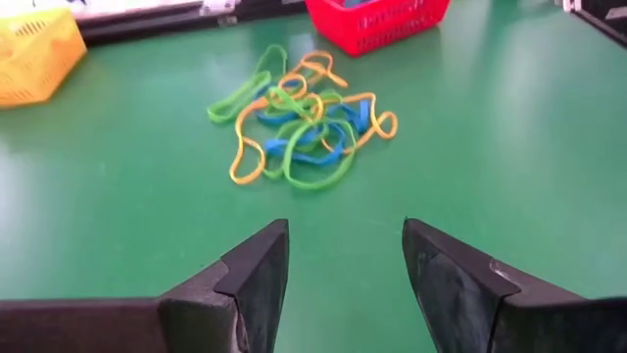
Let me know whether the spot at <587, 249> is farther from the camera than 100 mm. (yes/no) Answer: yes
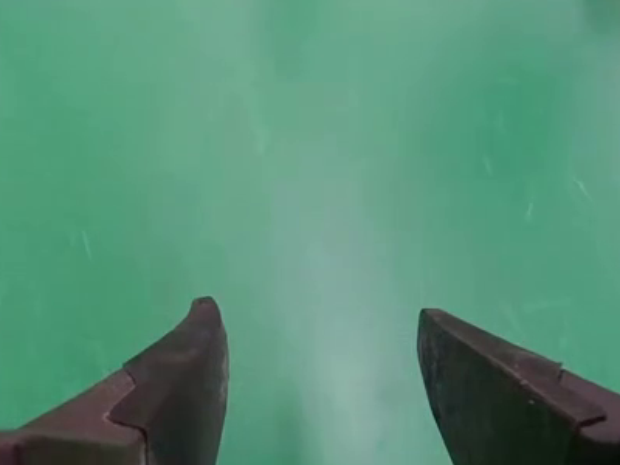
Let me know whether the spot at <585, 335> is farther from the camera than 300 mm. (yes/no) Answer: no
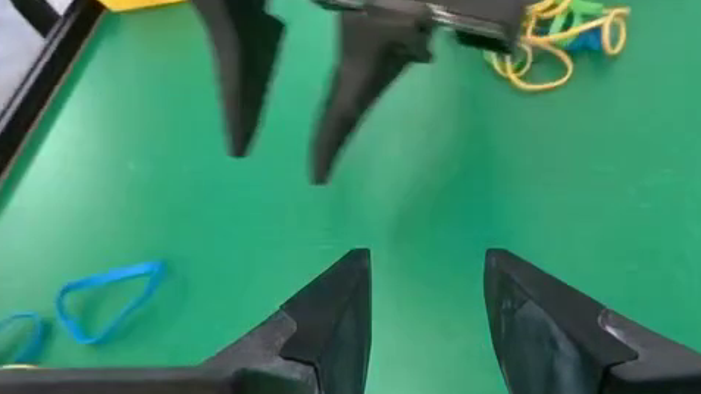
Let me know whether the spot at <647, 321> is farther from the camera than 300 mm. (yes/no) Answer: no
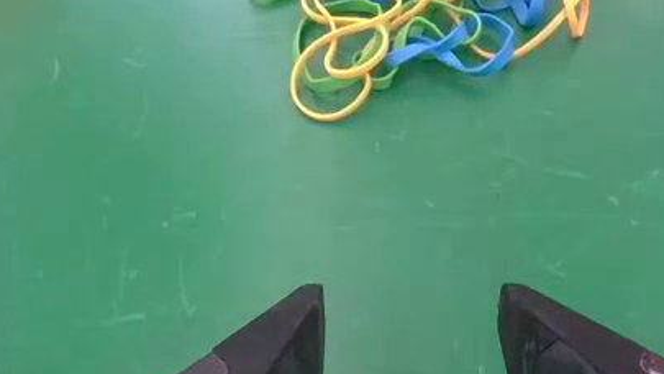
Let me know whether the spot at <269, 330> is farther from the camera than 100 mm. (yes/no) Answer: no
